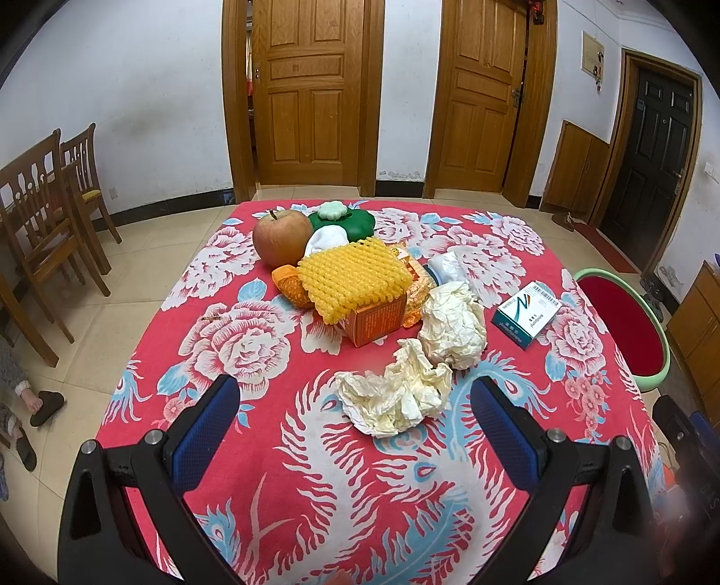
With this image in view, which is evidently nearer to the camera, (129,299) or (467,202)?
(129,299)

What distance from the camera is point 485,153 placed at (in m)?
1.918

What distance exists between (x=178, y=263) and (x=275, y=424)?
1425 mm

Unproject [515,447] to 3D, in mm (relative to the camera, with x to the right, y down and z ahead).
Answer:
(50, 47, 68)

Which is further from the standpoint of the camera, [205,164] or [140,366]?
[205,164]

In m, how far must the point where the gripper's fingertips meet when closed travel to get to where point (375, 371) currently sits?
0.092

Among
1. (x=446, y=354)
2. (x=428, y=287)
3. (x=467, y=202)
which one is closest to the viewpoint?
(x=446, y=354)

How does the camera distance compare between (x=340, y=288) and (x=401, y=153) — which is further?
(x=401, y=153)

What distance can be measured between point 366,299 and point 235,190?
1.891 metres

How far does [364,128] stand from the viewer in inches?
61.98

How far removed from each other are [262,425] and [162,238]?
181.3cm

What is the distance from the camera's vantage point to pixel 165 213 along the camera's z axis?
5.542 ft

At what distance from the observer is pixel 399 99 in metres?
1.402

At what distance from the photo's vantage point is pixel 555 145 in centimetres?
159.0

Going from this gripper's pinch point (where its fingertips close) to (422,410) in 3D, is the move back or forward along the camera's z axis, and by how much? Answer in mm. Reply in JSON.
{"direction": "forward", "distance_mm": 32}

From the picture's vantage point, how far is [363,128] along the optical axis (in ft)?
5.230

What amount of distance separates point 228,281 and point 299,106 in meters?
1.885

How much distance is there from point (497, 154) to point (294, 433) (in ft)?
8.331

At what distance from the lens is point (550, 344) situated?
0.236 meters

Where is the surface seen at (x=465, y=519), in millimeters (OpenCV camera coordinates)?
(71, 145, 126)

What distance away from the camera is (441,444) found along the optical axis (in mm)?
170

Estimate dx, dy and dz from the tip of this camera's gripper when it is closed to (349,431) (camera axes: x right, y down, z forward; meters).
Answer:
(-0.005, 0.059, 0.048)

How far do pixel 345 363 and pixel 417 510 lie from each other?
0.421ft

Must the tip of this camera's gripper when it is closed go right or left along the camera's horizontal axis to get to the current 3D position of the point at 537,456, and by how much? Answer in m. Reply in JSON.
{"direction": "right", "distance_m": 0.052}

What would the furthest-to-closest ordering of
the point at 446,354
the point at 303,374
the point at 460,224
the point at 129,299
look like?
the point at 129,299, the point at 460,224, the point at 303,374, the point at 446,354

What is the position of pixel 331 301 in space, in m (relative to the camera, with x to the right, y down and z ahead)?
(-0.018, 0.003, 0.198)

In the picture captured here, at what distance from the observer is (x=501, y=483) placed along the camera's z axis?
143 millimetres
